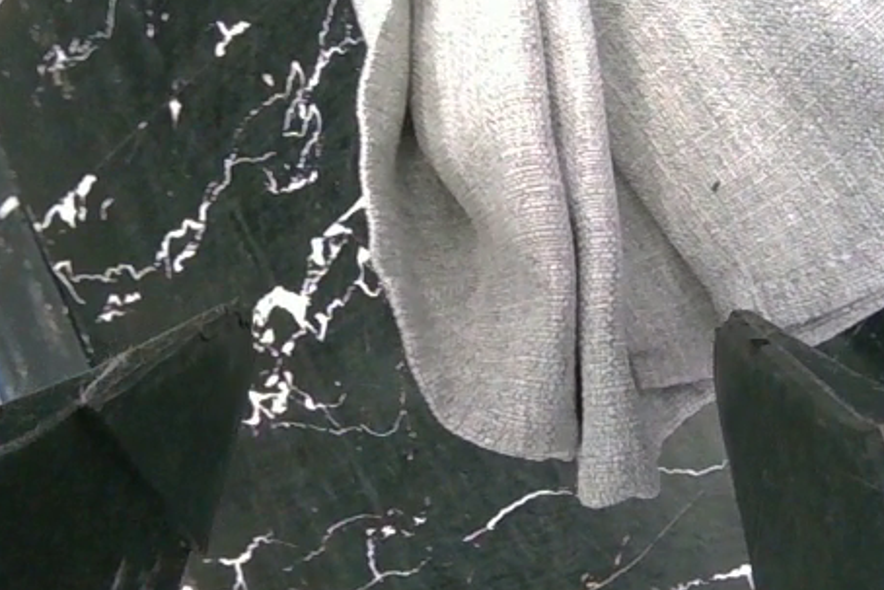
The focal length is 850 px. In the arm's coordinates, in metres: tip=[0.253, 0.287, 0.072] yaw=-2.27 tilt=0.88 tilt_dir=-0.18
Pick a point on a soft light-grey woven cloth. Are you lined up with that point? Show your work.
Soft light-grey woven cloth: pixel (688, 129)
Going straight down, the gripper lands at: (504, 315)
Offset right in the picture ≈ 0.023 m
Offset up in the picture ≈ 0.034 m
Picture right, in the arm's axes = (cos(yaw), sin(yaw)) = (cos(-2.27), sin(-2.27)) = (-0.644, -0.765)
Picture up, in the arm's axes = (-sin(yaw), cos(yaw)) = (0.765, -0.644)
Move = offset right · picture right + offset up · picture up = 0.023 · (-0.644, -0.765) + 0.034 · (0.765, -0.644) = (0.011, -0.039) m
Goal = tip + move = (0.253, 0.287) + (0.011, -0.039) = (0.264, 0.248) m
Distance to move = √(0.011² + (-0.039)²) = 0.041 m
Lined up (within 0.02 m)? 0.041 ≥ 0.02, so no
